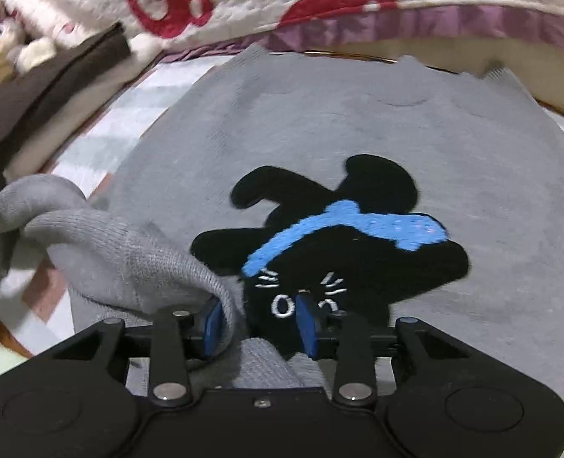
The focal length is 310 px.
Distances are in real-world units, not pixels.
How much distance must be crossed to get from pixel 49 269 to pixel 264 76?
35.4 cm

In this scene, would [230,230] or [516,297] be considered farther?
[230,230]

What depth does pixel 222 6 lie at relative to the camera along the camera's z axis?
1.342 feet

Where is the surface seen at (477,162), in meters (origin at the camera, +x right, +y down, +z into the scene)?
(0.159, -0.054, 0.212)

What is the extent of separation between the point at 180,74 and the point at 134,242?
40.1 centimetres

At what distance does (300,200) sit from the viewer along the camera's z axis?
9.19 inches

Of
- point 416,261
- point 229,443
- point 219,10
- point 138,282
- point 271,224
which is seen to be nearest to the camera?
point 229,443

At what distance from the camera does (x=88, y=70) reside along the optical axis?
1.351 feet

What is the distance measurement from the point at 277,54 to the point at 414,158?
0.246 m

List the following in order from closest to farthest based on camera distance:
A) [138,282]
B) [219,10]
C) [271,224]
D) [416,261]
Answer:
[138,282] → [416,261] → [271,224] → [219,10]

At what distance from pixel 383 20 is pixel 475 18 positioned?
0.433 feet

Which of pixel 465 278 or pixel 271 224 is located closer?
pixel 465 278

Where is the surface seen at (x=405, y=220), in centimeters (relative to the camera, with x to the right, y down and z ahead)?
(8.4, -0.6, 20.2)

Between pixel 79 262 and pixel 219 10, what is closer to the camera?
pixel 79 262

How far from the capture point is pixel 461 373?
0.058 m

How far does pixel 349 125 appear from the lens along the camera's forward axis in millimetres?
264

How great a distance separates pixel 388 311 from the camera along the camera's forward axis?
7.04 inches

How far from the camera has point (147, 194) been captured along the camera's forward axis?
0.989ft

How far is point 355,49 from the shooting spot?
1.197 ft

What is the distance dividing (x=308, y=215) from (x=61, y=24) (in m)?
0.759

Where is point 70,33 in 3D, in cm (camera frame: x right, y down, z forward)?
(-49.3, -47.0, 50.5)

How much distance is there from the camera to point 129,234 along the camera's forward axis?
0.155 metres

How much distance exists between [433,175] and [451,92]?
11.0cm
